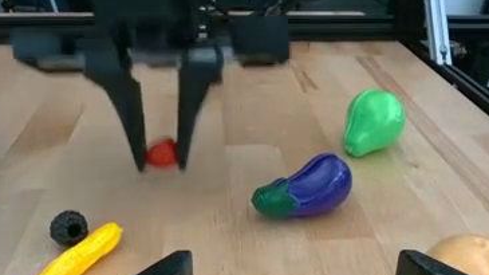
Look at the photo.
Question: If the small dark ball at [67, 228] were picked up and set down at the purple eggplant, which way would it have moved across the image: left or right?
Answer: right

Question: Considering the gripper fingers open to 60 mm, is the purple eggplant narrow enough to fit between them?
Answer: yes

